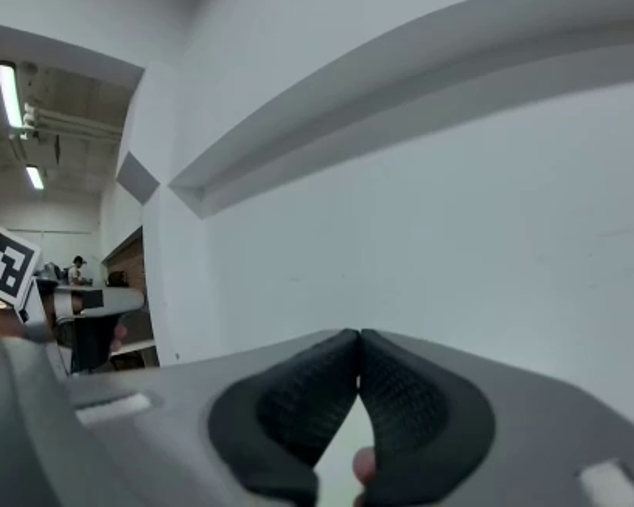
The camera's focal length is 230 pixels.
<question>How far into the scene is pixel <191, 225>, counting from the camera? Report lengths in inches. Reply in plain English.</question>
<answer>In this image, the depth of pixel <191, 225> is roughly 43 inches.</answer>
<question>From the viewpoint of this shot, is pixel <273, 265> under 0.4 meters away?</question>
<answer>no</answer>
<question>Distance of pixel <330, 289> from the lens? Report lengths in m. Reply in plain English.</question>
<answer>The camera sees pixel <330, 289> at a depth of 0.64 meters.</answer>
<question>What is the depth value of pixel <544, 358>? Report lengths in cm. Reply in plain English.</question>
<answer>Pixel <544, 358> sits 32 centimeters from the camera.</answer>
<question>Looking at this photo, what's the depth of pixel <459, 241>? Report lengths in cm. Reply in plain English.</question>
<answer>The distance between the lens and pixel <459, 241> is 42 centimeters.</answer>
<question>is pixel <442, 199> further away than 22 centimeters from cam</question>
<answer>yes</answer>
